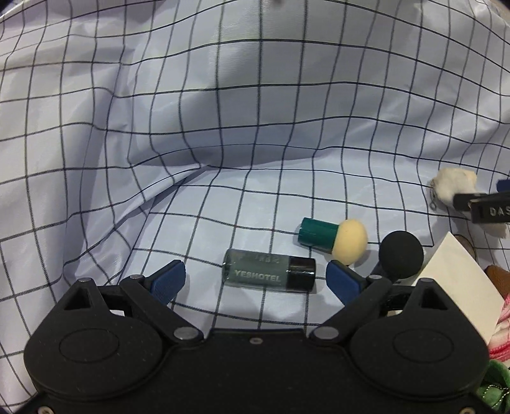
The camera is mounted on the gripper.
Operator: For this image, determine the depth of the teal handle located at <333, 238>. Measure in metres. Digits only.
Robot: 0.183
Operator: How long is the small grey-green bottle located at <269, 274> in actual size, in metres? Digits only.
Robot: 0.070
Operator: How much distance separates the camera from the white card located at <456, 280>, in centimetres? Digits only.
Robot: 12.1
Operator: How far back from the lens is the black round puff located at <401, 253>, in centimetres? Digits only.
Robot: 14.6
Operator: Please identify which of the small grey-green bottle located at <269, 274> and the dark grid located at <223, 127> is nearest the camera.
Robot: small grey-green bottle
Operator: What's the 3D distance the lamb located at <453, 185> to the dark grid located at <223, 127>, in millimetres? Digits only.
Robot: 253
